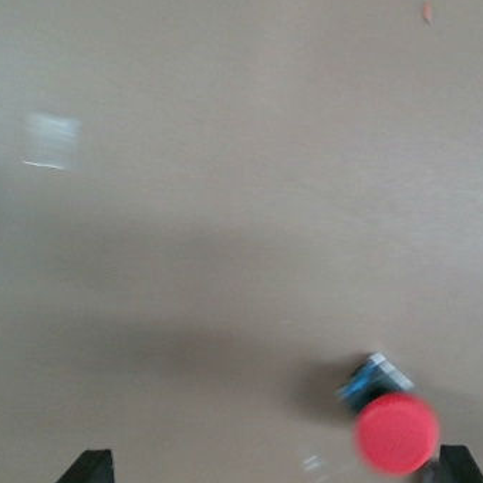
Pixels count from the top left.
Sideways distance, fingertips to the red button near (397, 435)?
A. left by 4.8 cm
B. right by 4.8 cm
B
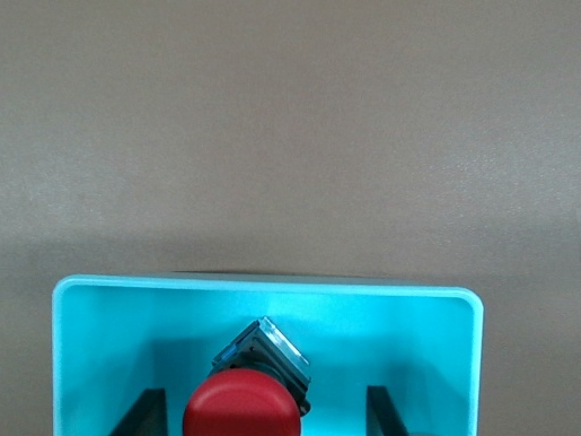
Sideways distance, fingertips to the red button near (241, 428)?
Left by 0.6 cm
